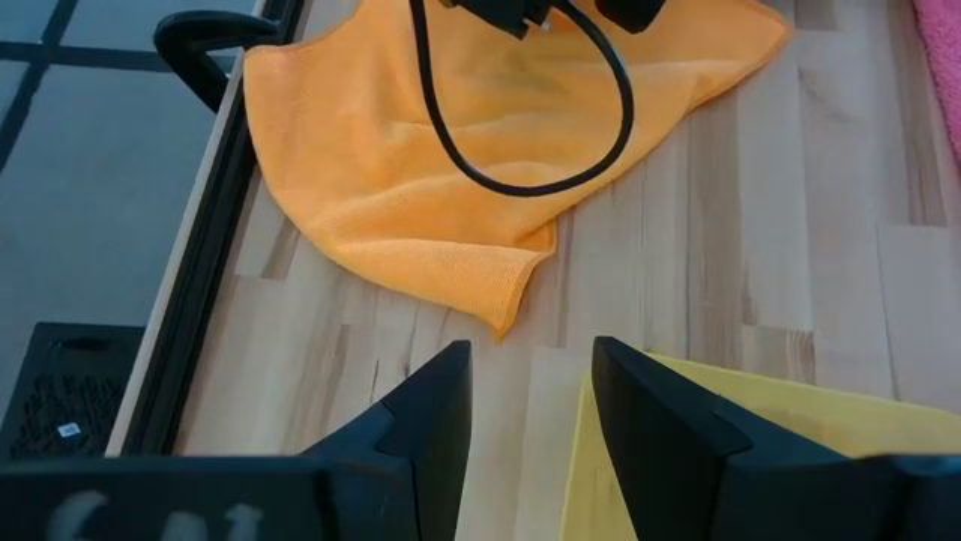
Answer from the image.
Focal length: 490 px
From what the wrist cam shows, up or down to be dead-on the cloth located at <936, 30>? Camera frame says up.
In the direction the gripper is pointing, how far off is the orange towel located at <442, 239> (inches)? About 8.8in along the axis.
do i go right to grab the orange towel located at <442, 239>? no
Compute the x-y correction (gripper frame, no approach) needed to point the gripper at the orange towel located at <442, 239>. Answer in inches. Go 1.6in to the left and 1.4in down.
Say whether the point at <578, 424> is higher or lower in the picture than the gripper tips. The point at <578, 424> is lower in the picture.
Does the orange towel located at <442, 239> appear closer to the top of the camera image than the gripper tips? Yes.
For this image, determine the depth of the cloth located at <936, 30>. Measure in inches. Close to 13.8in.
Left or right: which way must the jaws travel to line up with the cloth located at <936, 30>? Right, as far as I can tell.
